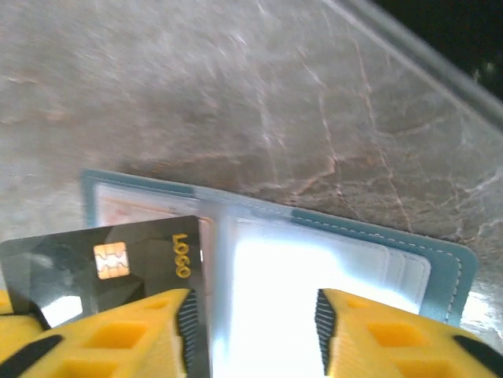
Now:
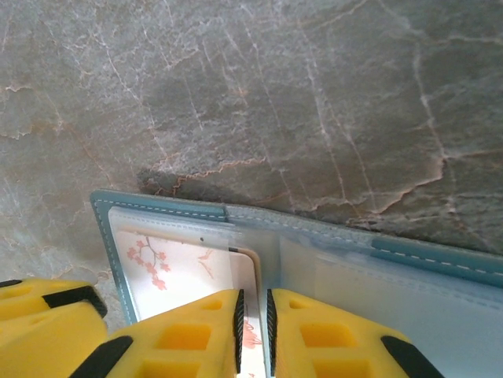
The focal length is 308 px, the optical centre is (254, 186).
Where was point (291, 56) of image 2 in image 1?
[249, 86]
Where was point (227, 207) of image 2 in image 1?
[195, 188]
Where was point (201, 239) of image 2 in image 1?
[171, 208]
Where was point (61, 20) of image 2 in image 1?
[78, 35]
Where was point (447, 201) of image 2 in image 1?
[336, 187]
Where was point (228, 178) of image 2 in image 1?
[197, 166]
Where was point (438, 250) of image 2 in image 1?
[331, 219]
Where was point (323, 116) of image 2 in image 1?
[266, 127]
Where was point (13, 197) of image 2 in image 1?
out of view
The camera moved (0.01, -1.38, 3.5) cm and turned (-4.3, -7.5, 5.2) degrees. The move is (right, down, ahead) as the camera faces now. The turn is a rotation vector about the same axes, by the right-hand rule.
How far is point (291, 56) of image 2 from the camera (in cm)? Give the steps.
Match in image 1: (249, 86)
Lens distortion: small
Corrected for the turn = (249, 86) rotated by (4.3, 7.5, -5.2) degrees = (279, 58)
Shift in x = 279 - 291 = -12 px
Pixels from centre = 279 - 254 = 25 px
Depth = (focal length × move right - pixels from centre × move ahead) / shift = (308 × 0.01 - 25 × 3.5) / (-12) = (3.08 - 87.5) / (-12) = -84.42 / (-12) = 7.0 cm
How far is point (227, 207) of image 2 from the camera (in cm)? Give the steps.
Match in image 1: (195, 188)
Lens distortion: small
Corrected for the turn = (195, 188) rotated by (4.3, 7.5, -5.2) degrees = (235, 168)
Shift in y = 168 - 207 = -39 px
Pixels from centre = 168 - 186 = -18 px
Depth = (focal length × move down - pixels from centre × move ahead) / shift = (308 × (-1.38) - (-18) × 3.5) / (-39) = (-425.04 - (-63)) / (-39) = -362.04 / (-39) = 9.3 cm
